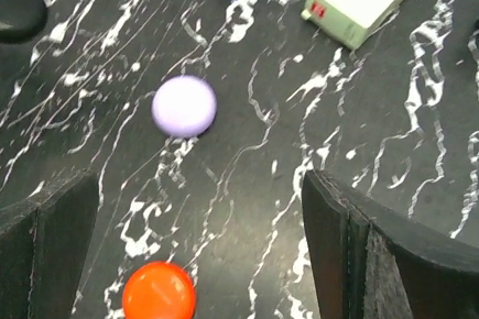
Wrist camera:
What's the actual width across the lilac puck at 184,107?
=> I'd put it at 4.9cm.
Report the depth value at the lilac puck at 184,107.
=> It's about 33.0cm away.
